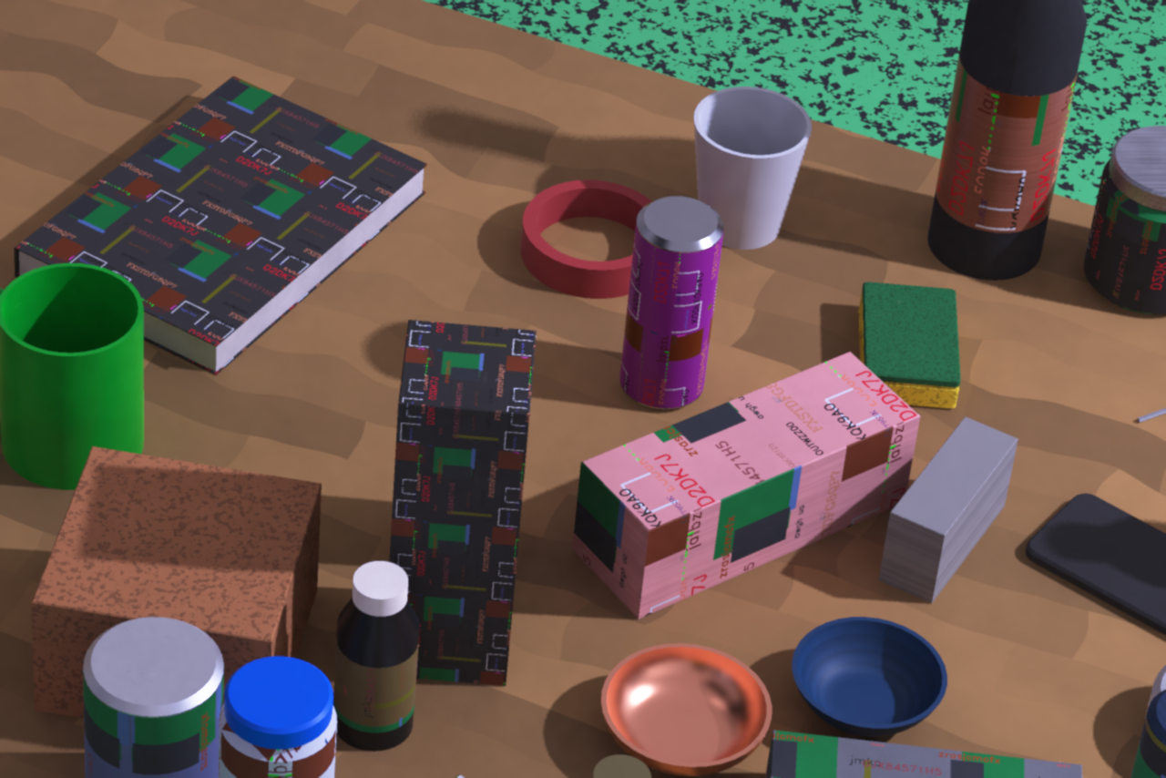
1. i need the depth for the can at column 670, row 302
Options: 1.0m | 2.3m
2.3m
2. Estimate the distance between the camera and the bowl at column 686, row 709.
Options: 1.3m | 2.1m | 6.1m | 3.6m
2.1m
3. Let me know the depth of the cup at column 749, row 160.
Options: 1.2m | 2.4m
2.4m
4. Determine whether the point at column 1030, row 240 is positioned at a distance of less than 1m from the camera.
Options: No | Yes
No
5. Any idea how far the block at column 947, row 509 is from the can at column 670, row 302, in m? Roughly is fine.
0.2m
